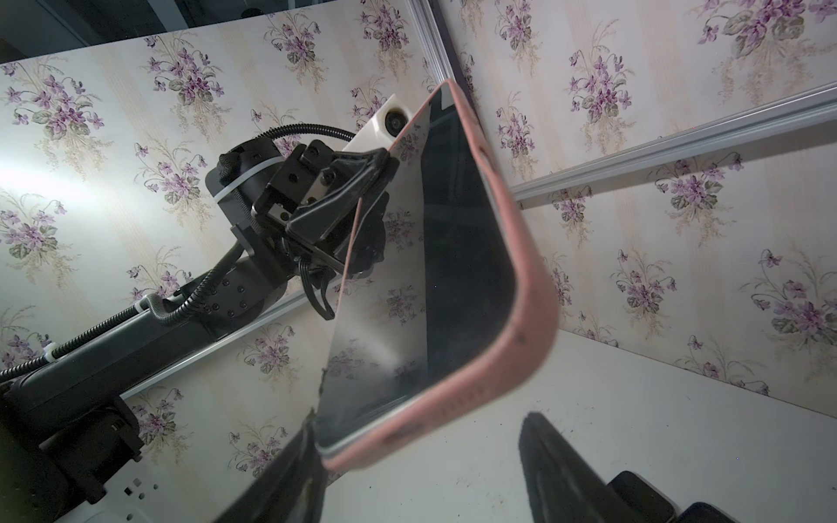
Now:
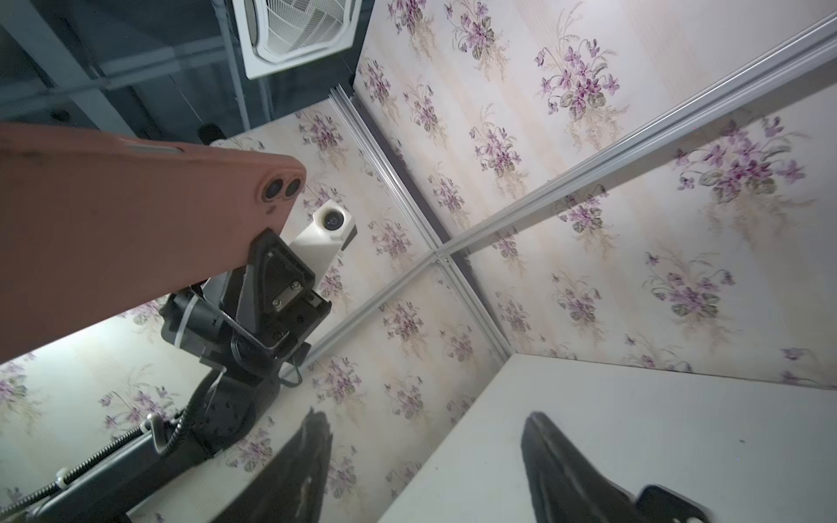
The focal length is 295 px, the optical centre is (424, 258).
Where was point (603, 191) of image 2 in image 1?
[737, 162]
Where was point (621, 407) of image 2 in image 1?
[670, 410]
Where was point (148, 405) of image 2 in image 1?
[174, 287]
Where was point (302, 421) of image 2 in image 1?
[321, 338]
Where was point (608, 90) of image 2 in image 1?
[816, 14]
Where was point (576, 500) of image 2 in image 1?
on the gripper
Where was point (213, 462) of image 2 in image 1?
[229, 354]
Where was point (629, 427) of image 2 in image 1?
[679, 434]
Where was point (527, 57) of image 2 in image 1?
out of view
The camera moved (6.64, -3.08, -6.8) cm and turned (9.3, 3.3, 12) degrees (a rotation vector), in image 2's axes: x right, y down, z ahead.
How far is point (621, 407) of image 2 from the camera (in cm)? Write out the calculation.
In image 1: (670, 410)
Lens distortion: small, but non-square pixels can throw off triangulation
Depth by eye ≈ 53.6 cm
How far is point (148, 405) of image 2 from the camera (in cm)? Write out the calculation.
In image 1: (174, 287)
Lens distortion: small, but non-square pixels can throw off triangulation
Depth by eye ≈ 60.5 cm
